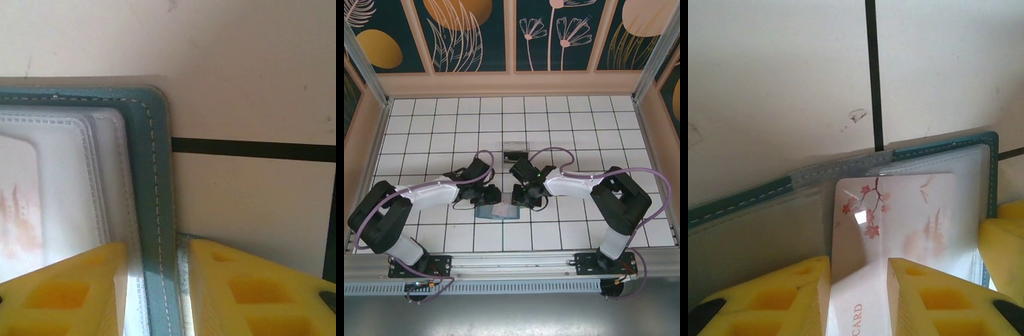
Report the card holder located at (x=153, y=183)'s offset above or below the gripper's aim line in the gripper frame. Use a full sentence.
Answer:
In the end effector frame, the vertical misalignment between the approach axis and the card holder located at (x=153, y=183) is 25mm up.
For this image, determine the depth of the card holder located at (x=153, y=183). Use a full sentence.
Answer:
From the lens, the card holder located at (x=153, y=183) is about 83mm away.
